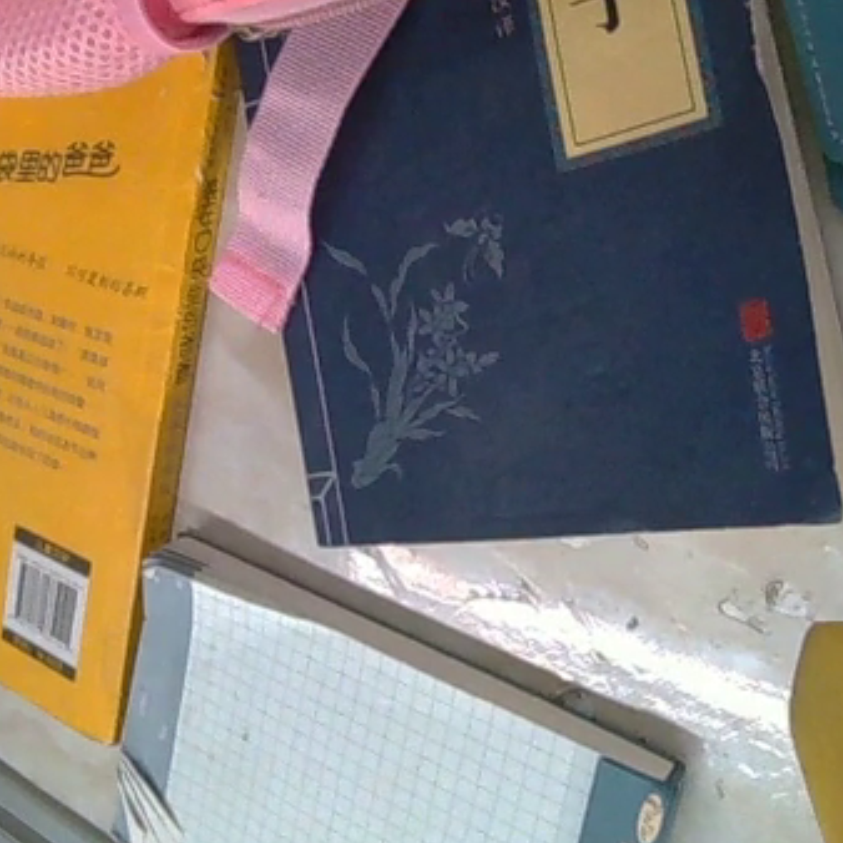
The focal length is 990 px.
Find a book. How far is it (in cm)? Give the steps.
Location: (562, 327)
Edges: (313, 260), (802, 162)
Apparent size = sqrt((802 - 313)^2 + (260 - 162)^2) = 499 px
Actual size: about 11.3 cm
Depth = focal length * actual size / apparent size = 990 * 11.3 / 499 = 22.4 cm
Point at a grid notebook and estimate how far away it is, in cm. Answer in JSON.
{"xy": [313, 759], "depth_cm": 25.1}
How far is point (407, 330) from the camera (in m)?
0.228
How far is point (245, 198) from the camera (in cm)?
24.9
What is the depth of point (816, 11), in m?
0.180
